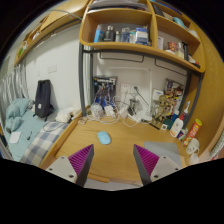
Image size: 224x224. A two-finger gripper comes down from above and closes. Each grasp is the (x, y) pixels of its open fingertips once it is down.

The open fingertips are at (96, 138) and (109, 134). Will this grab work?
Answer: Yes

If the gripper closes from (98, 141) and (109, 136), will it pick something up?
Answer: Yes

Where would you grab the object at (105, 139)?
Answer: [[96, 139], [109, 135]]

